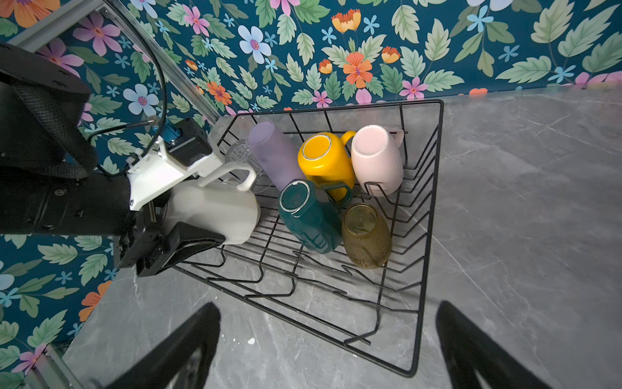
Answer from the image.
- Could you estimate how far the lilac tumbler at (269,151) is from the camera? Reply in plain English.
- The lilac tumbler at (269,151) sits about 375 mm away.
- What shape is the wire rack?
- Roughly rectangular
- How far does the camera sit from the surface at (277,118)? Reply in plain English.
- The camera is 672 mm from the surface at (277,118).
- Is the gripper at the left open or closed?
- Closed around a white mug
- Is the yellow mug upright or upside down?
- The yellow mug is tipped upside down in the rack.
